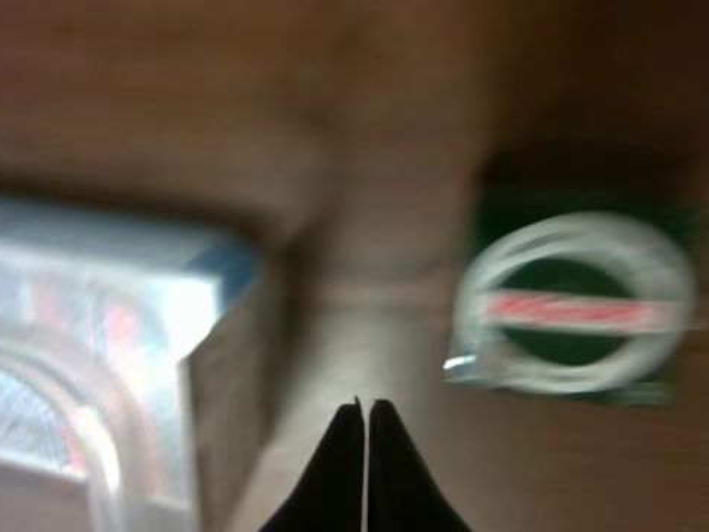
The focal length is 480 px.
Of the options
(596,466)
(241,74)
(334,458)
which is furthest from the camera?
(596,466)

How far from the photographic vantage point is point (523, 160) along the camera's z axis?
14.7 cm

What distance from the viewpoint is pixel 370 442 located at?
0.251 feet

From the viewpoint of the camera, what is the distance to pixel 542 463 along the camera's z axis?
0.184m

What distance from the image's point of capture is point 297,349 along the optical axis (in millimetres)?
189

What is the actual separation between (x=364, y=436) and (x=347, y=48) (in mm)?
117

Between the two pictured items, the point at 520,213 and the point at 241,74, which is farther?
the point at 241,74

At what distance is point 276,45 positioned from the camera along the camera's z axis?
5.92 inches

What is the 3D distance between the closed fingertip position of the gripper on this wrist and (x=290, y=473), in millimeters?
136

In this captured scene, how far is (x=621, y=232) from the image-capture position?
0.124 metres

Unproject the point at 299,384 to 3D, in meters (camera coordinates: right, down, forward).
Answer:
(-0.022, 0.048, 0.195)

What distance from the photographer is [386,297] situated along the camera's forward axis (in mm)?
173

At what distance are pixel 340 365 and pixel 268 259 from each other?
1.97 inches

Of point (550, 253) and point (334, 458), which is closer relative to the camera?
point (334, 458)

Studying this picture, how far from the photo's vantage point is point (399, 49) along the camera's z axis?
143mm

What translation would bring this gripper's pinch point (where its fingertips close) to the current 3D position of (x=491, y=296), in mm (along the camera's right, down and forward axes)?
(37, -26, 42)

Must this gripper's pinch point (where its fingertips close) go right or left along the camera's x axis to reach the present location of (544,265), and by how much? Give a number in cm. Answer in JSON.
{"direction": "right", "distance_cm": 5.0}

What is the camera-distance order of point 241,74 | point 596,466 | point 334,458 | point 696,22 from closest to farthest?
point 334,458
point 696,22
point 241,74
point 596,466

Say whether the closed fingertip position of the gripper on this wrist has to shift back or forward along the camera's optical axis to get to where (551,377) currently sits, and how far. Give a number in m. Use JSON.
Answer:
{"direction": "forward", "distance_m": 0.047}

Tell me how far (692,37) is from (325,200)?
11.5 centimetres

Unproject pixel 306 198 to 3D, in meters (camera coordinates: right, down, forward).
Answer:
(-0.016, -0.023, 0.166)

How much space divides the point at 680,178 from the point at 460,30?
3.09 inches

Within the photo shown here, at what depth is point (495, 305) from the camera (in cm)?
13.8

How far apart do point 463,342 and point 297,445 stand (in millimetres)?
101

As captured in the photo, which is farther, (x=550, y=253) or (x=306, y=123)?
(x=306, y=123)

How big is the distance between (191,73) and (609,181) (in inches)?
5.44

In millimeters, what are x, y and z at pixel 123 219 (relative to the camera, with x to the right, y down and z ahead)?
(-88, -18, 185)
